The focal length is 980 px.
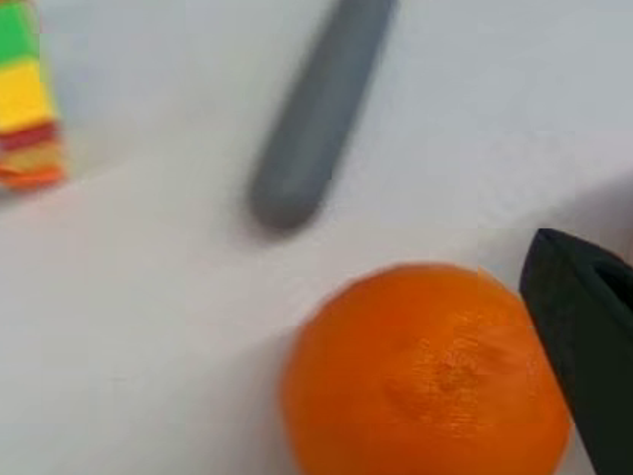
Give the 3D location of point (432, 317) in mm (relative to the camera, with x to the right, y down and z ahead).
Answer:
(27, 20, 258)

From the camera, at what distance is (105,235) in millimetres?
319

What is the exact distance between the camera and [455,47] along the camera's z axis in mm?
353

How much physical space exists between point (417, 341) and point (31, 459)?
130mm

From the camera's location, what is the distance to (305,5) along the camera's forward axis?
0.349 meters

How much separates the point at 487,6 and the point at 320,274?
11.0cm

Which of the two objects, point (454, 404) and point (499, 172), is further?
point (499, 172)

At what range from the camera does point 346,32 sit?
0.332m

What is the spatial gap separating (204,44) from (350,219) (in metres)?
0.078

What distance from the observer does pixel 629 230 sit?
0.348 m

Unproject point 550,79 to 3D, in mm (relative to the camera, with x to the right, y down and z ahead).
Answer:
(75, -52, 356)

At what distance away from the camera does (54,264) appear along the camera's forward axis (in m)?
0.314

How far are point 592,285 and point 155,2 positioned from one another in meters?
0.253

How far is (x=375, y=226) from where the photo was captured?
0.335m

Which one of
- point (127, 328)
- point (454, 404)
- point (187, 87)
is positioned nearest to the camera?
point (454, 404)

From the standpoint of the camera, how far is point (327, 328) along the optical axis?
0.887 ft

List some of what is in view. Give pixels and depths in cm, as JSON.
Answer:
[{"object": "orange", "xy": [422, 398], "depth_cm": 25.0}]

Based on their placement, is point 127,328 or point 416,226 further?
point 416,226
